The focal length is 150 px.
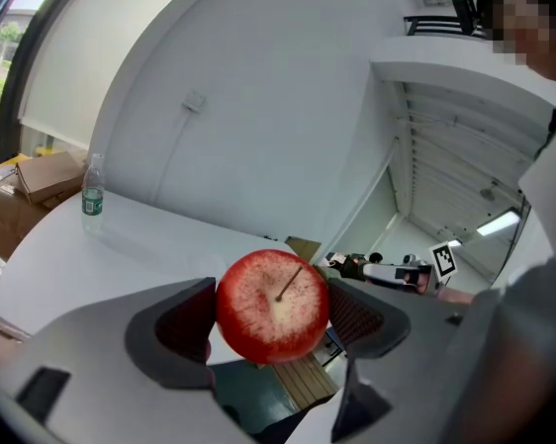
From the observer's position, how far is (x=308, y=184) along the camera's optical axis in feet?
3.56

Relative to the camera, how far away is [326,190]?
1.25 m

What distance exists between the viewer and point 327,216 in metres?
1.50

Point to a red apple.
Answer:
(273,305)

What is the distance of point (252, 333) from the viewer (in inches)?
2.75

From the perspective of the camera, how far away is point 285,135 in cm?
77.2

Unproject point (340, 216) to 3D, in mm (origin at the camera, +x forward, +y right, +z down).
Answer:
(1658, 726, -63)

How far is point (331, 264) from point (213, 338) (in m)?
2.40

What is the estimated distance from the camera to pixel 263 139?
722 mm

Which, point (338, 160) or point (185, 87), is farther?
point (338, 160)

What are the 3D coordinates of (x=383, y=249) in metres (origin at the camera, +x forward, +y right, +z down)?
(4.294, 3.415, 0.942)

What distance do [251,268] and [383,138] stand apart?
195.7 centimetres

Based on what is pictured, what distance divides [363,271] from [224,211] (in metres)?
0.77

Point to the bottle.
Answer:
[93, 189]

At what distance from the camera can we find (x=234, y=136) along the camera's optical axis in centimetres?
63.9

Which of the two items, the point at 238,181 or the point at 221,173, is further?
the point at 238,181

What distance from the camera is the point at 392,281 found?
21.7 centimetres

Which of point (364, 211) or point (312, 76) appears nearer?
point (312, 76)

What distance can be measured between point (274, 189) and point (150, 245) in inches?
29.04
